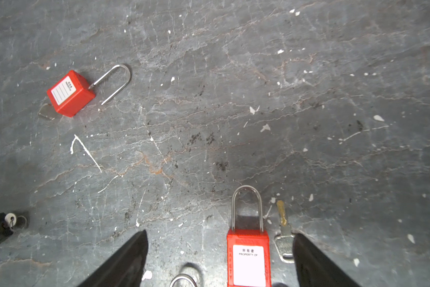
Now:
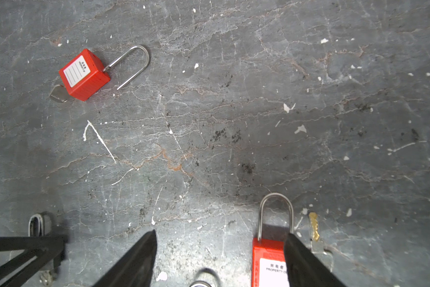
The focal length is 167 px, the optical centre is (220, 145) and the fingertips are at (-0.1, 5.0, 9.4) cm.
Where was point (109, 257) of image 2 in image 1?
[96, 262]
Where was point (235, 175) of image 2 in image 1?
[211, 173]
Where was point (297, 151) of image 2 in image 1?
[264, 147]
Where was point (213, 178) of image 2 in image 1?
[191, 178]
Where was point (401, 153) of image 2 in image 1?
[350, 141]
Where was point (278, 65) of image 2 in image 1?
[243, 74]
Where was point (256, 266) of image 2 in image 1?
[230, 252]
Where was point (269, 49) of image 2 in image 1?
[234, 61]
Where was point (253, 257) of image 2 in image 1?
[227, 245]
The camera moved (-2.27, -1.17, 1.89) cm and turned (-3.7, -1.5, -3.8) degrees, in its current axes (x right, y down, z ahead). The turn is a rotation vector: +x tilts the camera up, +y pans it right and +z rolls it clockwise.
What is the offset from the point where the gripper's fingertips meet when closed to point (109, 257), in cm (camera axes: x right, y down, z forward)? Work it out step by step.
Same point in image 1: (96, 262)
Lens distortion: small
Without the rotation = (96, 262) rotated by (3.7, 1.5, 3.8) degrees = (101, 237)
Shift in y = 237 - 257 = -20 px
Pixels from centre = 237 - 145 = 92 px
Depth = (focal length · move down - pixels from centre · move ahead) / shift = (167 · (-1.17) - 92 · 1.89) / (-20) = (-195.39 - 173.88) / (-20) = -369.27 / (-20) = 18.5 cm
Right of the camera ≈ -12.3 cm
Down from the camera ≈ 11.7 cm
From the fingertips = (right, down, depth) - fingertips = (-12.3, 11.7, 18.5) - (-0.1, 5.0, 9.4) = (-12.2, 6.7, 9.1) cm
Between the fingers? no
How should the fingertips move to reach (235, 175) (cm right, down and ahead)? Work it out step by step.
Same point in image 1: (211, 173)
Lens distortion: small
Without the rotation = (211, 173) rotated by (3.7, 1.5, 3.8) degrees = (214, 161)
Shift in x = 214 - 235 = -21 px
Pixels from centre = 214 - 220 = -6 px
Depth = (focal length · move right - pixels from centre · move ahead) / shift = (167 · (-2.27) - (-6) · 1.89) / (-21) = (-379.09 - (-11.34)) / (-21) = -367.75 / (-21) = 17.5 cm
Right of the camera ≈ 1.6 cm
Down from the camera ≈ 2.9 cm
From the fingertips = (right, down, depth) - fingertips = (1.6, 2.9, 17.5) - (-0.1, 5.0, 9.4) = (1.7, -2.1, 8.1) cm
Between the fingers? no
